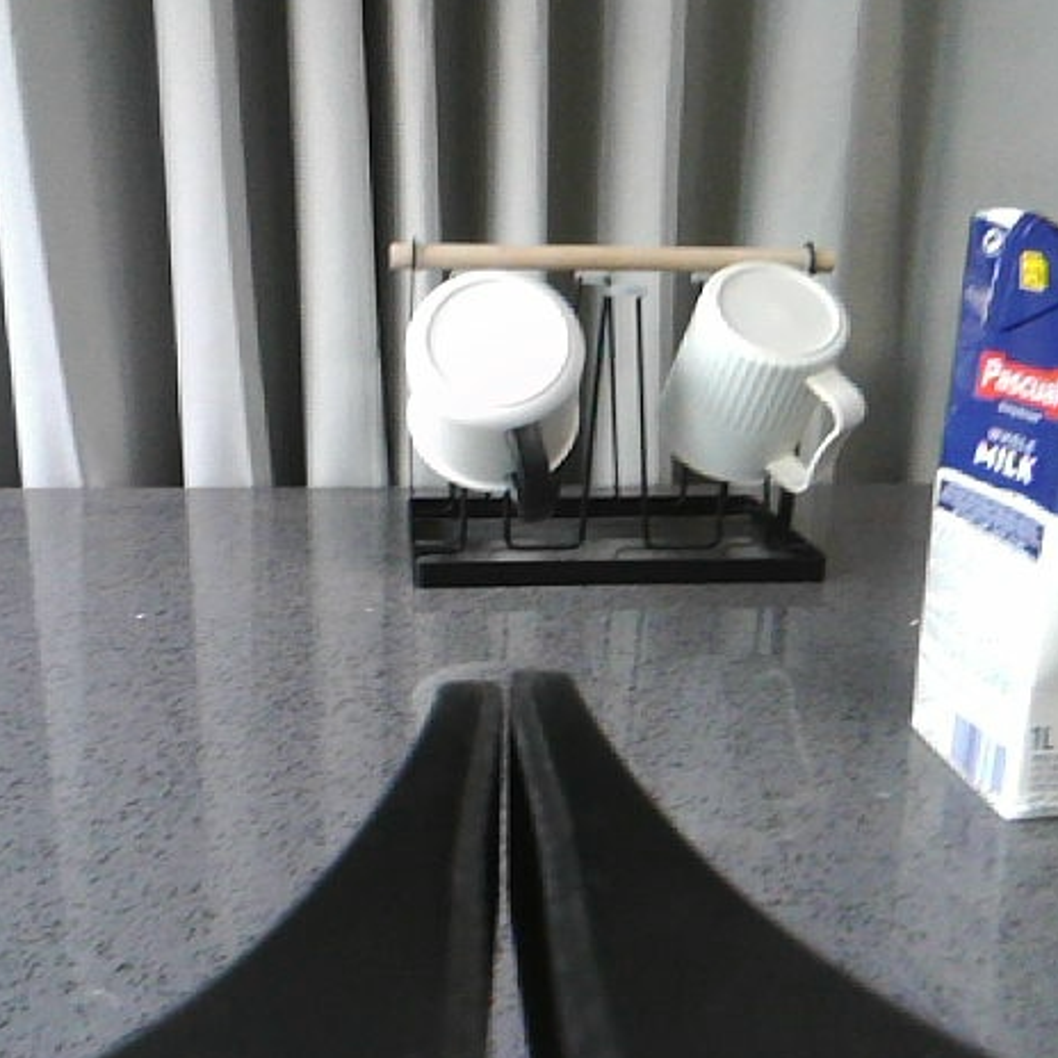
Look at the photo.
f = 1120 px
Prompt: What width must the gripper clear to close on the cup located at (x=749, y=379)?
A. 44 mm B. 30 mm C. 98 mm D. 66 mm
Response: C.

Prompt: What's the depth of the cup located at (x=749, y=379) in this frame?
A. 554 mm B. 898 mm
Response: A.

